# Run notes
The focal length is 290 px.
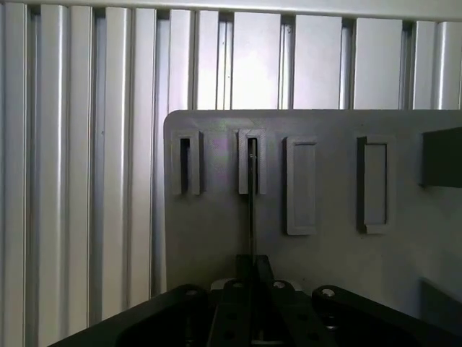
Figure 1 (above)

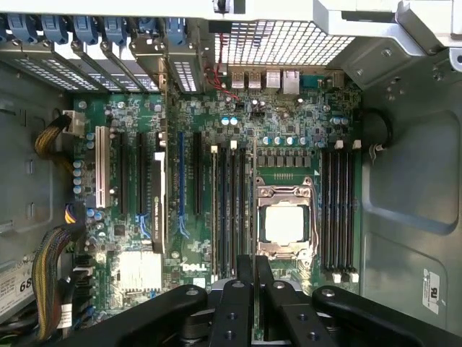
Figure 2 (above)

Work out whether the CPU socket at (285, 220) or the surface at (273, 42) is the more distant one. The CPU socket at (285, 220).
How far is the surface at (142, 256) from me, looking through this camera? 12.2 inches.
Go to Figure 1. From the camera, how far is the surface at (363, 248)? 7.0 inches.
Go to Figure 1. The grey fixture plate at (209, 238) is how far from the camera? 6.9 inches.
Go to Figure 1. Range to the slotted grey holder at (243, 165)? 6.5 inches.
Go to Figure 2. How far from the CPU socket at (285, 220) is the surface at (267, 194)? 1.4 inches.
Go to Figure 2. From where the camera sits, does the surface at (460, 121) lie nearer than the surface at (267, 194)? Yes.
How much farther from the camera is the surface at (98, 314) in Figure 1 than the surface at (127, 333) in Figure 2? 4.2 inches.
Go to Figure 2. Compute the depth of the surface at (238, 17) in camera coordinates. 6.5 inches.
